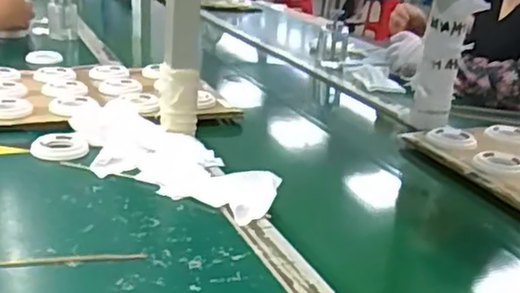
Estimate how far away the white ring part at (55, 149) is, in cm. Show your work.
Endpoints: (29, 148), (89, 146)
Real size: about 7.9 cm
Apparent size = sqrt((89 - 29)^2 + (148 - 146)^2) = 60 px
Focal length: about 650 px
Depth = focal length * real size / apparent size = 650 * 7.9 / 60 = 85.6 cm
